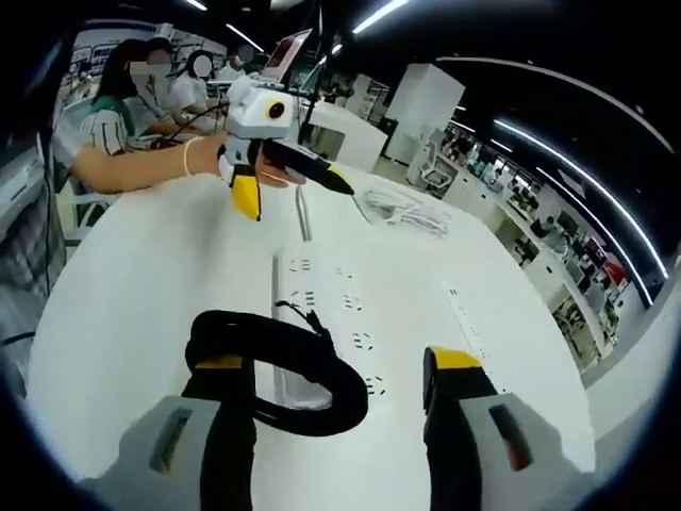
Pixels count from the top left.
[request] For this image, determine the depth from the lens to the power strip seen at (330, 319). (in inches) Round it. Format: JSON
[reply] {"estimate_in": 8}
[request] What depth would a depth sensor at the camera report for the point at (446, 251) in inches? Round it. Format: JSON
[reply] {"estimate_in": 19}
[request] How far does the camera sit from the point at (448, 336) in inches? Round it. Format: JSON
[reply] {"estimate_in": 11}
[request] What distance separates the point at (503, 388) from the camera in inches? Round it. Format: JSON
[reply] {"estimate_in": 9}
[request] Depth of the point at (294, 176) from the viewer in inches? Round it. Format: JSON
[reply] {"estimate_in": 12}
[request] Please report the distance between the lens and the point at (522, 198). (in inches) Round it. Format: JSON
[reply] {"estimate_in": 136}
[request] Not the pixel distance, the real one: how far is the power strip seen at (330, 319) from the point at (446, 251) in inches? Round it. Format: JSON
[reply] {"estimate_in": 15}
